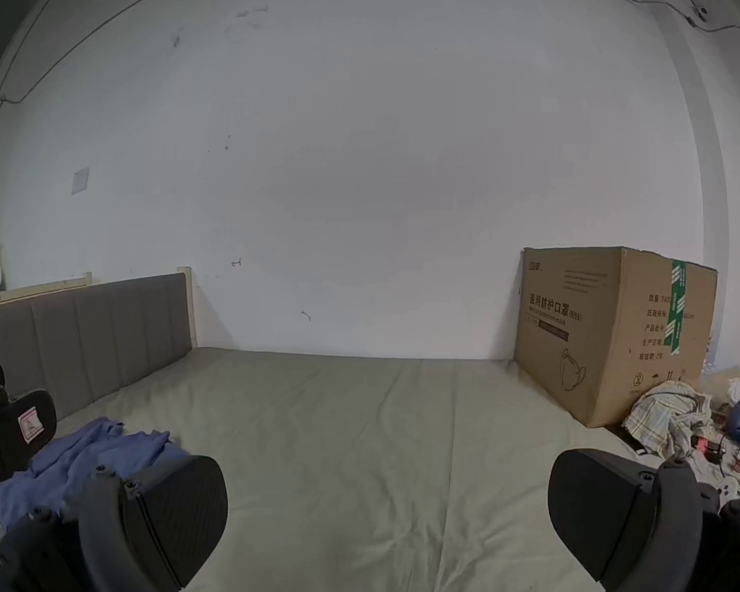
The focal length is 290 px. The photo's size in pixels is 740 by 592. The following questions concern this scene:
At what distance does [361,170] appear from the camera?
44.80 inches

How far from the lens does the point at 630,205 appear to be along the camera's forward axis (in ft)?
3.27

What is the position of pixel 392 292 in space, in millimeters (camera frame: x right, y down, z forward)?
(90, -16, 1197)

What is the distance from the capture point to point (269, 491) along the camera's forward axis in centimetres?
44.1

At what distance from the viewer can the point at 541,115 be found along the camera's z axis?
3.315 ft

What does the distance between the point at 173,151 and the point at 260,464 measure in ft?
4.95

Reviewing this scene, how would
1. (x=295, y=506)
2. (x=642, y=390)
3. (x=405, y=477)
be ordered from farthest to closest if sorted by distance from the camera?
(x=642, y=390)
(x=405, y=477)
(x=295, y=506)

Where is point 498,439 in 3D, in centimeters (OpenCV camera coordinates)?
(30.3, 34.2, 60.1)

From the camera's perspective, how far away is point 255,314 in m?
1.26

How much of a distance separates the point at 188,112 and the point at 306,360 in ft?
4.59

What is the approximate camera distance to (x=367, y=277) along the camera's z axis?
47.17 inches

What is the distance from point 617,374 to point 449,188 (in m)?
0.91

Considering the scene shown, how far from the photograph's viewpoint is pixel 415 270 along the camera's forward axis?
1178 mm

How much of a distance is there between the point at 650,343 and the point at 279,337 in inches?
54.06

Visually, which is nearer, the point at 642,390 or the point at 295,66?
the point at 642,390

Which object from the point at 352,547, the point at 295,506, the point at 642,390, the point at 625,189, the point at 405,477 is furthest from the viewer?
the point at 625,189

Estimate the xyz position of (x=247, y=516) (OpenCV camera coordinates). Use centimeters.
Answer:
(-21.2, 36.0, 37.0)

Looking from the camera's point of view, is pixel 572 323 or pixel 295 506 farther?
pixel 572 323

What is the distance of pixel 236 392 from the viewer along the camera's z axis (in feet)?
2.73

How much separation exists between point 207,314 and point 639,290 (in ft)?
5.41

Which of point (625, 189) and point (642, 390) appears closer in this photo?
point (642, 390)

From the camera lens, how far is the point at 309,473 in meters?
0.50

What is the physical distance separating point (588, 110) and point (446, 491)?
5.369ft
